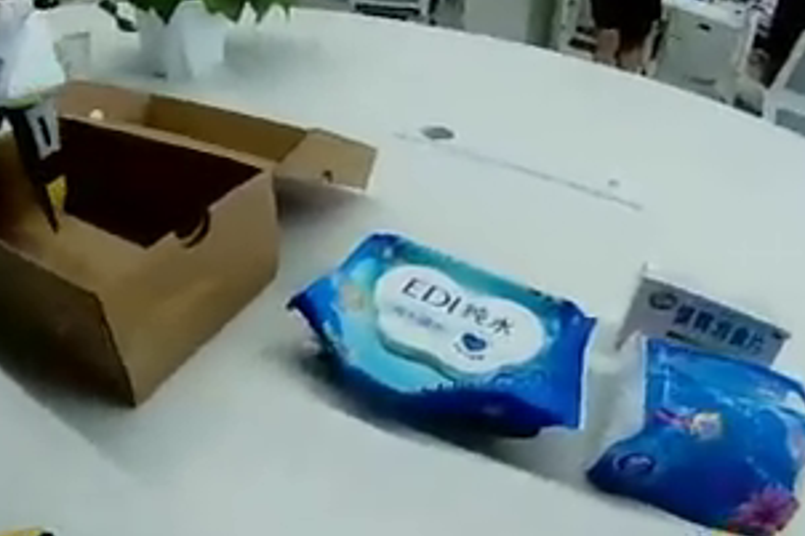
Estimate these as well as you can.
**Could the gripper sweep through the whole right half of the photo and hit the blue pouch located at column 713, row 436?**
Yes.

**If the blue wipes pack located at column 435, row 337 and the blue pouch swapped places, on which side of the blue wipes pack would the blue pouch then be in the image, left or right?**
Left.

**If the camera rolled a full turn around its lens axis, which side of the image would the cardboard box located at column 163, row 249 be on, right or left?**
Left.

